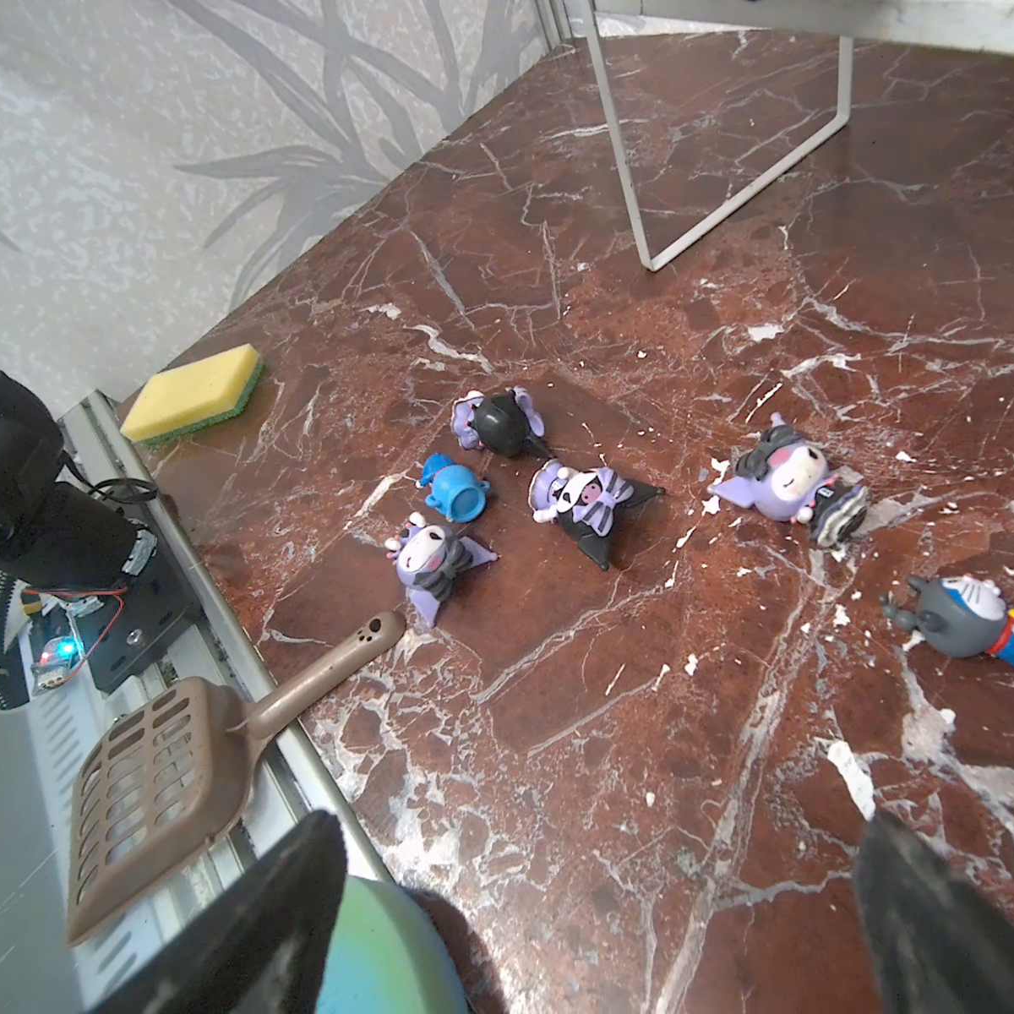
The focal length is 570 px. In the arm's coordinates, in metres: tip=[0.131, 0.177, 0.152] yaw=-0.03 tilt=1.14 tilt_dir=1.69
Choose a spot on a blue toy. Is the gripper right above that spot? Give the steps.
Blue toy: at (457, 498)
Where the gripper would land: (715, 910)
Offset right in the image ≈ -0.119 m
Offset up in the image ≈ 0.190 m
Image right, in the arm's axes = (cos(yaw), sin(yaw)) = (cos(-0.03), sin(-0.03)) = (1.000, -0.030)
Image up, in the arm's axes = (-sin(yaw), cos(yaw)) = (0.030, 1.000)
Move = offset right · image right + offset up · image up = -0.119 · (1.000, -0.030) + 0.190 · (0.030, 1.000) = (-0.113, 0.194) m
New position = tip + move = (0.131, 0.177) + (-0.113, 0.194) = (0.018, 0.371) m
Distance to move = √((-0.113)² + 0.194²) = 0.225 m
Lined up (within 0.02 m)? 0.225 ≥ 0.02, so no
